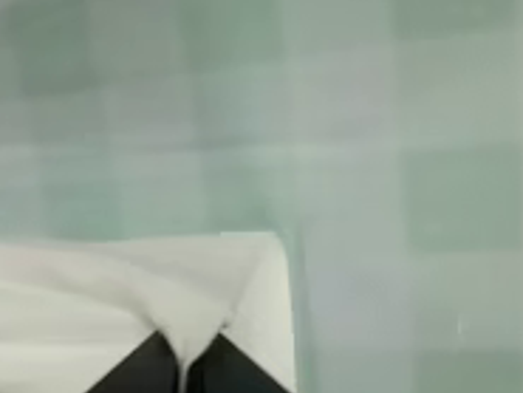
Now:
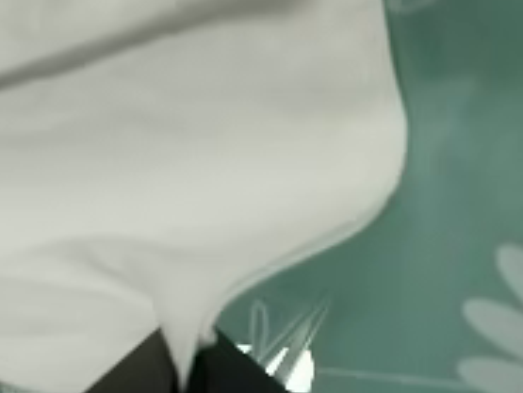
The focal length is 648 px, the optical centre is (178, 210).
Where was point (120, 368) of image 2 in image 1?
on the gripper
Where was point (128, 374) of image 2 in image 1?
on the gripper
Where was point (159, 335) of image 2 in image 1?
on the gripper
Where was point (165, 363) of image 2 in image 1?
on the gripper
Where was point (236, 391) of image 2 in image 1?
on the gripper
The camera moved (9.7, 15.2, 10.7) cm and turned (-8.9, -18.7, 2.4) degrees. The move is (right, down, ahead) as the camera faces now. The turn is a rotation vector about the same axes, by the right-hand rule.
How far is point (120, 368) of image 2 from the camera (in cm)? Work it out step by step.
Match in image 1: it moves with the camera, so can't triangulate
Estimated depth ≈ 15.3 cm
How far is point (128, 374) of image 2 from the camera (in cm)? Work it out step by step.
Match in image 1: it moves with the camera, so can't triangulate
Estimated depth ≈ 15.0 cm
